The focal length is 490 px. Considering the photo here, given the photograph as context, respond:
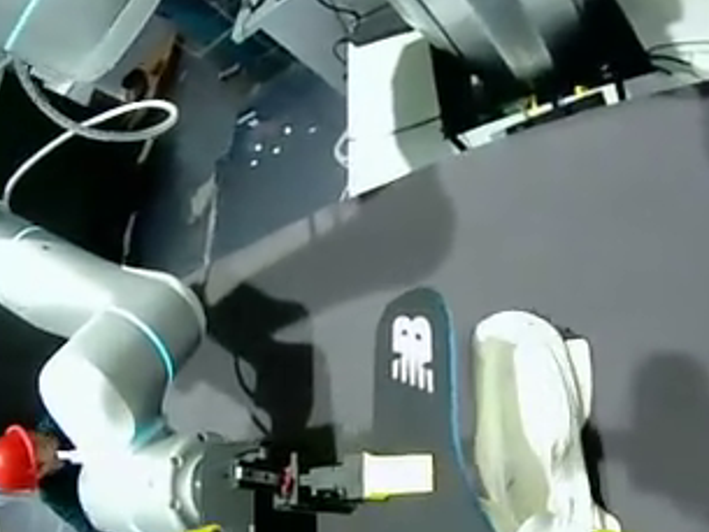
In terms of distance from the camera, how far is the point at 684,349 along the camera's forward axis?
351 mm

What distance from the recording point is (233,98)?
8.585 feet

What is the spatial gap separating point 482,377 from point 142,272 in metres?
0.34

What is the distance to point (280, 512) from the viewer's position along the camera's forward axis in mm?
303

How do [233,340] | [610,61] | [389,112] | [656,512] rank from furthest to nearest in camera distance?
[389,112]
[610,61]
[233,340]
[656,512]

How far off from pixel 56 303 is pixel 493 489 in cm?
45.4

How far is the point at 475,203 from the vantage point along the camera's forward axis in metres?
0.53

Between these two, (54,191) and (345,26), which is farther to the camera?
(54,191)

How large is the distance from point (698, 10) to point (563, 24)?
27.1 cm

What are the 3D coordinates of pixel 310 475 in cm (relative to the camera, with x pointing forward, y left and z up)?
(29.1, 3.1, -13.0)

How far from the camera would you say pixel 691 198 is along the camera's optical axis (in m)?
0.39

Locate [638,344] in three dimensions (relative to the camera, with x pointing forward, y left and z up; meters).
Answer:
(0.378, -0.248, -0.062)

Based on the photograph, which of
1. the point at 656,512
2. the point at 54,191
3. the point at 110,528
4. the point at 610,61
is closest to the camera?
the point at 656,512

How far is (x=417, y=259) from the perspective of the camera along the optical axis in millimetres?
556

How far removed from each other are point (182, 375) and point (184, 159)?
2221 mm

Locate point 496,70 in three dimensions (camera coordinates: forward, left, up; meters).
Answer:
(0.847, -0.248, 0.375)

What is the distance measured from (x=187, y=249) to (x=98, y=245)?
685mm

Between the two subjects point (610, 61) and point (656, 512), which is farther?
point (610, 61)

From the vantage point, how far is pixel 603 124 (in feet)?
1.53

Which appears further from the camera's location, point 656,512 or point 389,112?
point 389,112

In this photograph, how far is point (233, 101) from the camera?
2607 mm

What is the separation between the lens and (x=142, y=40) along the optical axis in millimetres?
3903

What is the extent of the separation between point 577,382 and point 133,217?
3.02m
